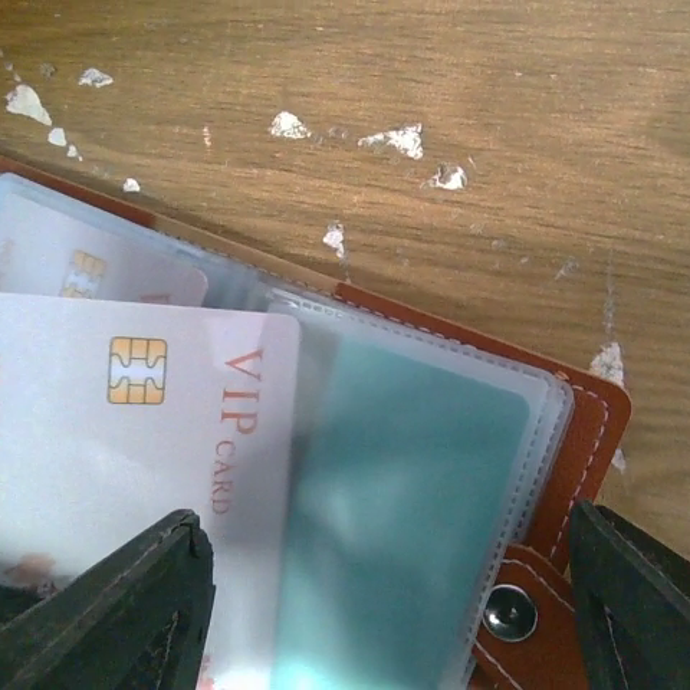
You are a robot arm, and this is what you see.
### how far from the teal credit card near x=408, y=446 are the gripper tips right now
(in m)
0.017 m.

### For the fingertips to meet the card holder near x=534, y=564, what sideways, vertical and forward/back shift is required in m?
Right: 0.024 m, down: 0.002 m, back: 0.003 m.

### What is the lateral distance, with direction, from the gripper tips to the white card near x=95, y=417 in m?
Left: 0.049 m.

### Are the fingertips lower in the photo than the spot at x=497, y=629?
No.

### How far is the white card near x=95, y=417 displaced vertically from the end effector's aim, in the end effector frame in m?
Up: 0.021 m.

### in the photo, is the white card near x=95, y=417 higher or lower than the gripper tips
Higher.

